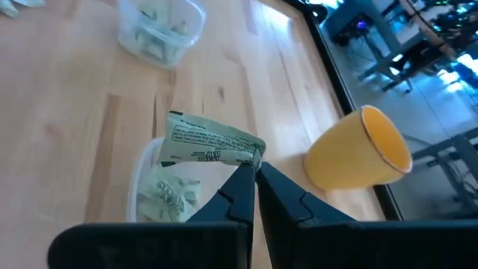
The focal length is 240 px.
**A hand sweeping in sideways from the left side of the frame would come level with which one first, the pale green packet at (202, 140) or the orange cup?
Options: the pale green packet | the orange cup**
the pale green packet

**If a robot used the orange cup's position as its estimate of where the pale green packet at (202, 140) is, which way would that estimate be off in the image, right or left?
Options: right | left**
right

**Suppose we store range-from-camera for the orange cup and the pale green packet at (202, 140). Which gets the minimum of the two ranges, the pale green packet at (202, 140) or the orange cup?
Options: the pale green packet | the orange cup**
the pale green packet

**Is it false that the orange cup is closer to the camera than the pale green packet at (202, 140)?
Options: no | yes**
yes

